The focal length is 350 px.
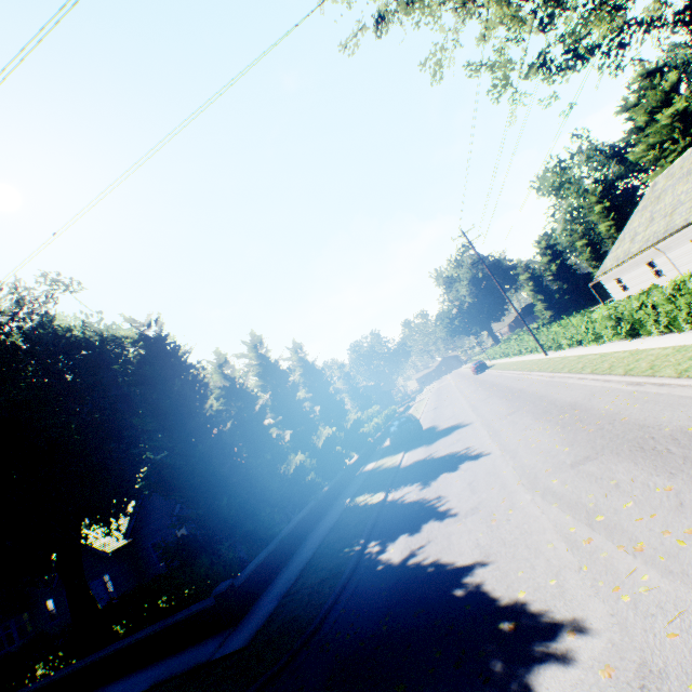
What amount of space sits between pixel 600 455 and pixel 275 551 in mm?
9765

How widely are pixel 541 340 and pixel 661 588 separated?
2612 centimetres

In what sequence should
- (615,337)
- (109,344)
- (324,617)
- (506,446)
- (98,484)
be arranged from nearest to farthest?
1. (324,617)
2. (506,446)
3. (98,484)
4. (109,344)
5. (615,337)

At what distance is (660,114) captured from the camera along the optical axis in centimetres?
4588

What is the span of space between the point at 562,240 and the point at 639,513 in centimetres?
7736

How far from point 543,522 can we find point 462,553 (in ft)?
5.06

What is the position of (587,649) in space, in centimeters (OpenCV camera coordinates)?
(240, 302, 344)

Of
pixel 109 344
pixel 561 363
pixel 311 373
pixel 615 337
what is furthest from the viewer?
pixel 311 373

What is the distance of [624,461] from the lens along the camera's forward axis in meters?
6.43

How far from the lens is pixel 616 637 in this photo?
340cm

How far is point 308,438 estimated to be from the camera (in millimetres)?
20703

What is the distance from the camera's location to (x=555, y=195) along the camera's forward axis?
214 feet

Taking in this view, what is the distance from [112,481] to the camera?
12469mm

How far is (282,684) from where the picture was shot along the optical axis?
18.0 feet

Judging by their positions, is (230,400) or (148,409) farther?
(230,400)

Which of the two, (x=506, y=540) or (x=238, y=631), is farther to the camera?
(x=238, y=631)

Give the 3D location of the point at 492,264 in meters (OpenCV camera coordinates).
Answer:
(31.89, -17.77, 75.31)

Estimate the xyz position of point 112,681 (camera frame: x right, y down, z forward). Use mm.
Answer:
(-6377, 9188, 9469)

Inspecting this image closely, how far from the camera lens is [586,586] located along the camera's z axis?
4168mm

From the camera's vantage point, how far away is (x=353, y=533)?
1052cm

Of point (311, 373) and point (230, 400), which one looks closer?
point (230, 400)

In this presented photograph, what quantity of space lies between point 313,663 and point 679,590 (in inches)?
204

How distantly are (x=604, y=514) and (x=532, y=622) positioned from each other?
86.8 inches
